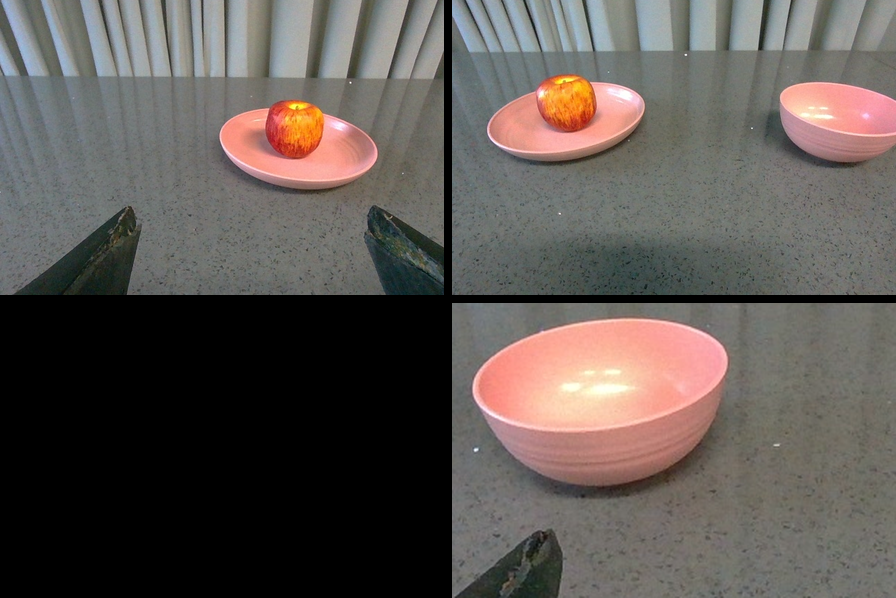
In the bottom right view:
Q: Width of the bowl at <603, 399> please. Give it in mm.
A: 119 mm
